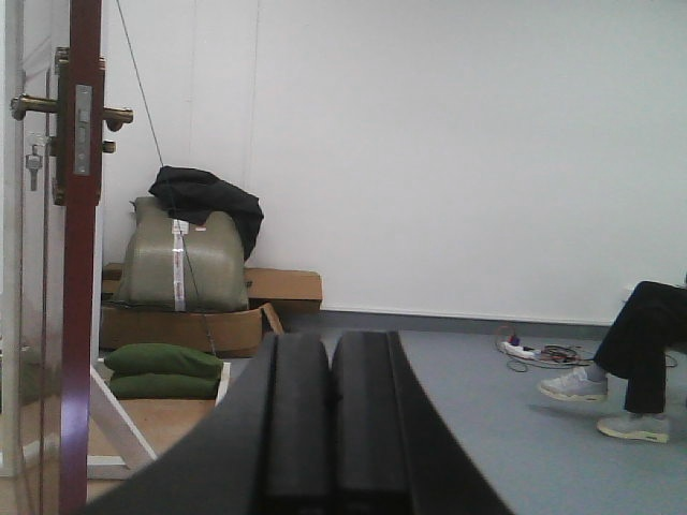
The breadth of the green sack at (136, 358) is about 11.4 cm.
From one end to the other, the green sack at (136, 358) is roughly 44.9 cm.
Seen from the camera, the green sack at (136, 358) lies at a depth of 213.1 cm.
